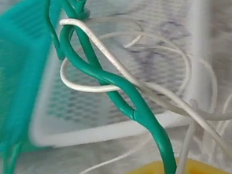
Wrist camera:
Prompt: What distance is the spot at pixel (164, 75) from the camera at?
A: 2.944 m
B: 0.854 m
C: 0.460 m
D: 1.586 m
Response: C

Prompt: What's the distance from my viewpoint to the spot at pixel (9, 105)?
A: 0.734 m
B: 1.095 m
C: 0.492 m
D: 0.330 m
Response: A

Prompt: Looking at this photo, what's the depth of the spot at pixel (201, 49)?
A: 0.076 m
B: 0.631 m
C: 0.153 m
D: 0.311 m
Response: D

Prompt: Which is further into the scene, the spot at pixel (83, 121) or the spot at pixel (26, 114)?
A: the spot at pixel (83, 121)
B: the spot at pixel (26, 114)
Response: B

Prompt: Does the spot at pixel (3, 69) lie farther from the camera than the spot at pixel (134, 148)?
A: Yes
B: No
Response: A

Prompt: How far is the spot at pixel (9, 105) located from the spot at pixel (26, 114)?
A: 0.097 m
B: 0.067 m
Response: B

